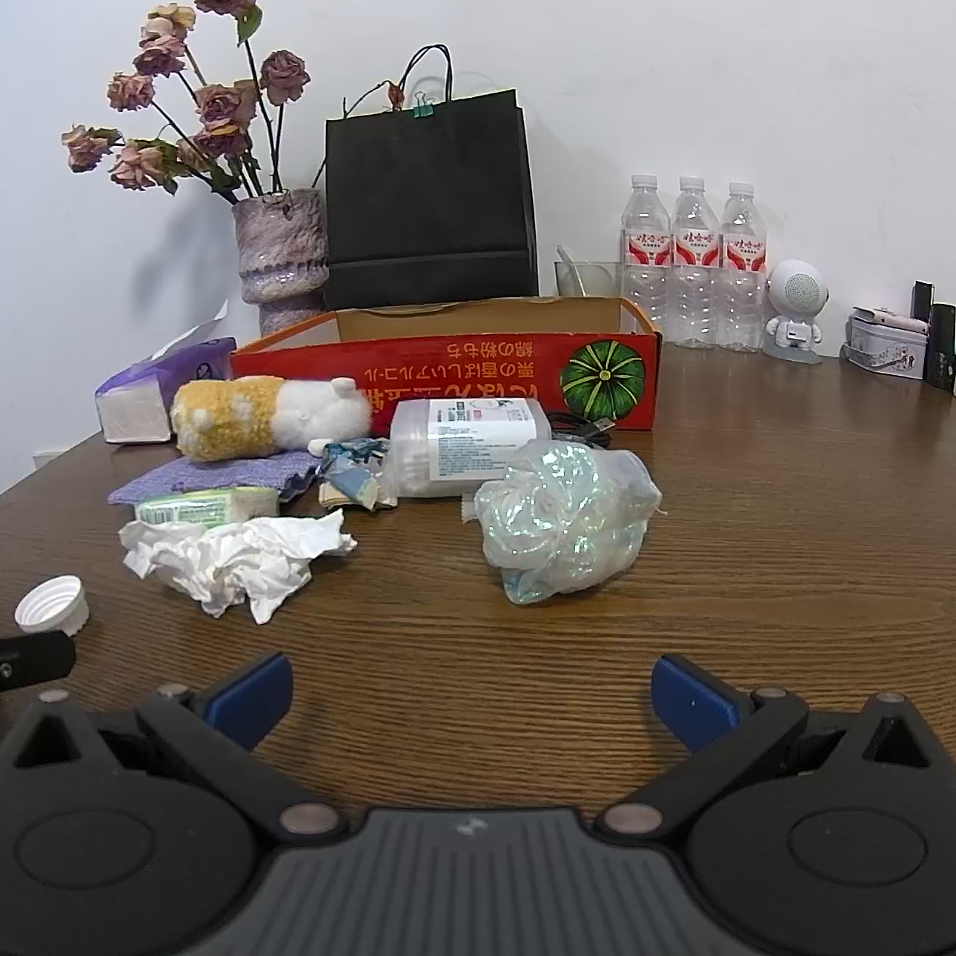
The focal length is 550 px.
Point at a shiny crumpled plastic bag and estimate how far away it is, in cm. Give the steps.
Location: (565, 521)
Endpoints: (550, 439), (589, 588)
Apparent size = √((589 - 550)² + (588 - 439)²) = 154 px
Physical size ≈ 5.9 cm
Distance from the camera = focal length · physical size / apparent size = 550 · 5.9 / 154 = 21.1 cm
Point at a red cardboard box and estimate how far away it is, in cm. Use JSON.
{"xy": [465, 379], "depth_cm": 37.2}
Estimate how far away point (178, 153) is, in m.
0.548
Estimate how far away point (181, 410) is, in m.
0.303
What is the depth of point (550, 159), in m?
0.594
